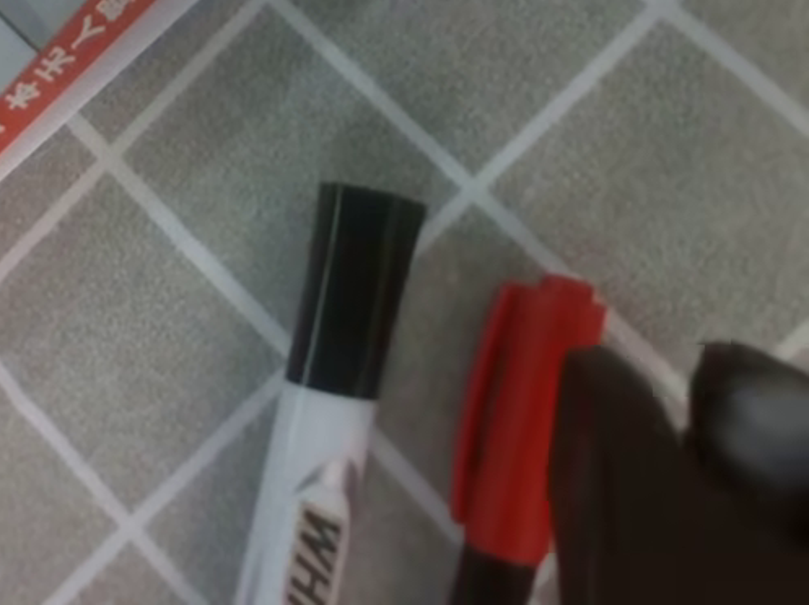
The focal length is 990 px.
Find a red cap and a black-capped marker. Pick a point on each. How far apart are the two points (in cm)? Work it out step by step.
Red cap: at (524, 394), depth: about 14.1 cm
Black-capped marker: at (337, 314), depth: about 14.5 cm
Offset in the image plane: about 2.8 cm
Depth offset = 14.5 - 14.1 = 0.4 cm
Distance = sqrt(offset in the image plane^2 + depth offset^2) = sqrt(2.8^2 + 0.4^2) = 2.8 cm
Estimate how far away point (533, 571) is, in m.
0.142
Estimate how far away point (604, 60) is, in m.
0.150
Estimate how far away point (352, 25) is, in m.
0.159
